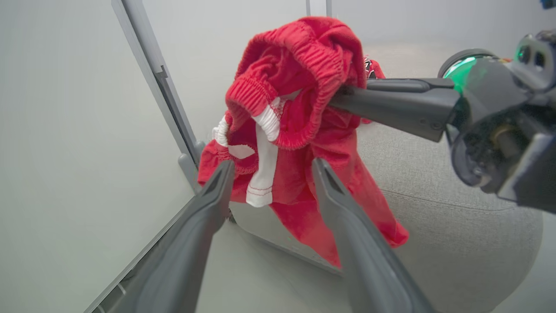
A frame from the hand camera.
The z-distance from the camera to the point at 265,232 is 48.8 centimeters.
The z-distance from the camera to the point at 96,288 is 49.0 centimeters.
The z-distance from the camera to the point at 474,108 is 9.3 centimeters.
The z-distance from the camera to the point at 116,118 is 49.3 centimeters.
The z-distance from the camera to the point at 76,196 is 44.0 centimeters.
